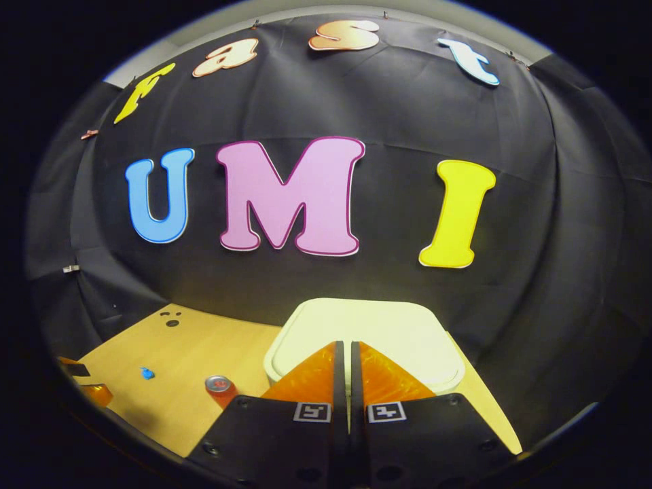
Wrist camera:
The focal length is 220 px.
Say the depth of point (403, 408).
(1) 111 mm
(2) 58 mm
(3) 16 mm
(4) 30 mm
(2) 58 mm
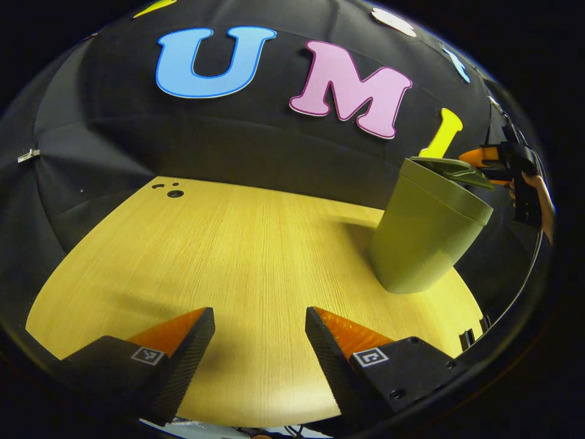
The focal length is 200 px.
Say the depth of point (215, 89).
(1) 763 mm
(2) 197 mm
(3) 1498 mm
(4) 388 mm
(4) 388 mm
